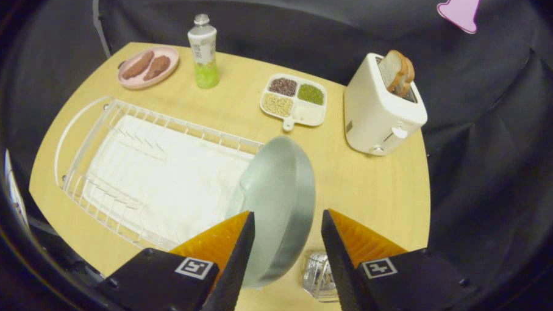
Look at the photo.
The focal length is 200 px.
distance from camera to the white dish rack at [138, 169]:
0.34 m.
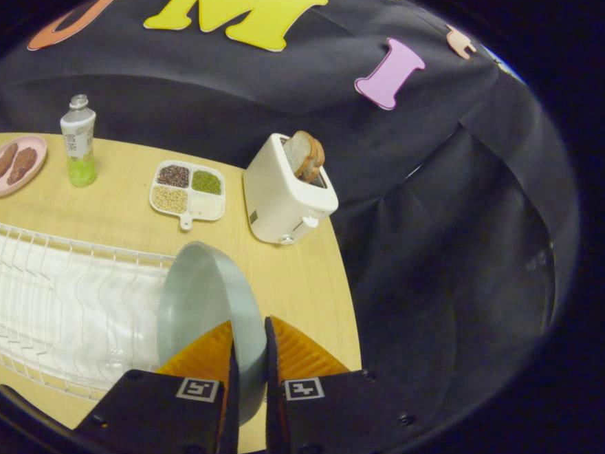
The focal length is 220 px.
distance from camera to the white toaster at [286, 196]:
0.41 m.
